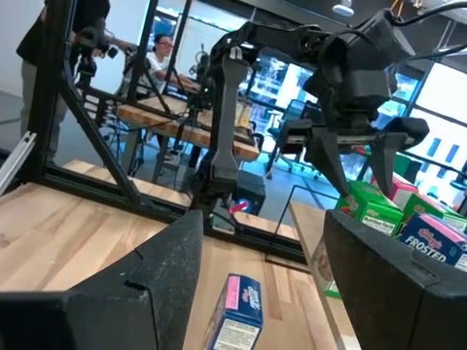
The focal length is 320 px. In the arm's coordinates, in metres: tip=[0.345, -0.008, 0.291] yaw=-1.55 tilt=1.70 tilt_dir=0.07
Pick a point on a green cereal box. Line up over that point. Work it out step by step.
Green cereal box: at (367, 205)
Spot straight below the gripper: below the picture
Gap right in the picture ≈ 0.135 m
Gap up in the picture ≈ 0.213 m
Picture right, in the arm's axes = (cos(yaw), sin(yaw)) = (cos(-1.55), sin(-1.55)) = (0.021, -1.000)
Picture up, in the arm's axes = (-sin(yaw), cos(yaw)) = (1.000, 0.021)
Move = gap right * picture right + gap up * picture up = 0.135 * (0.021, -1.000) + 0.213 * (1.000, 0.021) = (0.216, -0.131) m
Target = tip + move = (0.345, -0.008) + (0.216, -0.131) = (0.561, -0.139) m
Distance to move = sqrt(0.216^2 + (-0.131)^2) = 0.253 m
Lined up to begin with (within 0.02 m)? 0.253 >= 0.02, so no
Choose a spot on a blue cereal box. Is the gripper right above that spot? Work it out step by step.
Blue cereal box: at (428, 236)
Spot straight below the gripper: below the picture
Gap right in the picture ≈ 0.197 m
Gap up in the picture ≈ 0.192 m
Picture right, in the arm's axes = (cos(yaw), sin(yaw)) = (cos(-1.55), sin(-1.55)) = (0.021, -1.000)
Picture up, in the arm's axes = (-sin(yaw), cos(yaw)) = (1.000, 0.021)
Move = gap right * picture right + gap up * picture up = 0.197 * (0.021, -1.000) + 0.192 * (1.000, 0.021) = (0.196, -0.193) m
Target = tip + move = (0.345, -0.008) + (0.196, -0.193) = (0.541, -0.201) m
Distance to move = sqrt(0.196^2 + (-0.193)^2) = 0.275 m
Lined up (within 0.02 m)? 0.275 >= 0.02, so no
